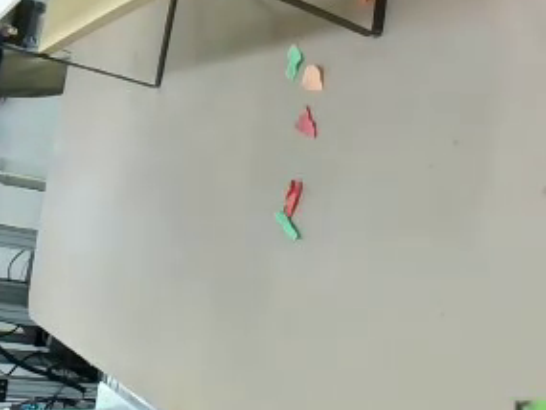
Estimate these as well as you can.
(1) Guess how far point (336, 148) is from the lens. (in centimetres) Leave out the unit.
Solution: 55.9
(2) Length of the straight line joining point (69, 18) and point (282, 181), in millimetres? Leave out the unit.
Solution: 263
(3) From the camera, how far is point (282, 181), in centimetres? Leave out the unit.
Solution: 60.9
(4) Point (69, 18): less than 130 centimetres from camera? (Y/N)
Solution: Y
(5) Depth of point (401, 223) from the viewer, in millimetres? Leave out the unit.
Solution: 488
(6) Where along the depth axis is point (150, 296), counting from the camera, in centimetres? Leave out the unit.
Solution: 77.9
